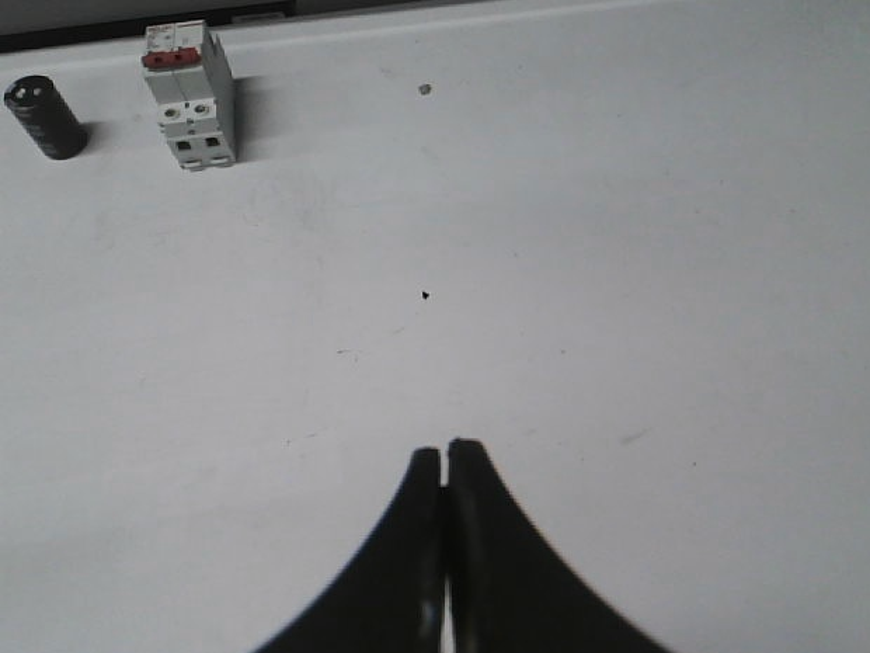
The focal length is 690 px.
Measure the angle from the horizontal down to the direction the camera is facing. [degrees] 61
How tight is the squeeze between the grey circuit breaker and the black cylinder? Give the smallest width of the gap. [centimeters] 6.3
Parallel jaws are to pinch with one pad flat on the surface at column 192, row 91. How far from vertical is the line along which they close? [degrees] 88
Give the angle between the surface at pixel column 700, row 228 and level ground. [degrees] 0
